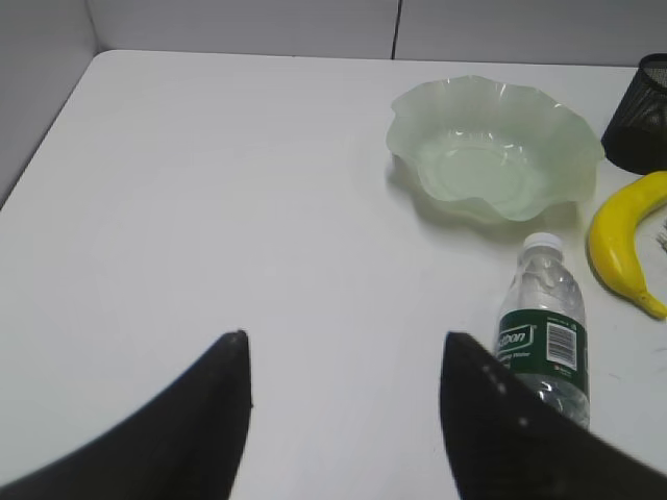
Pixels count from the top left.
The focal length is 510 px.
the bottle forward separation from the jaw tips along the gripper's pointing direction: 19.1 cm.
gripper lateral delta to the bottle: Right 13.3 cm.
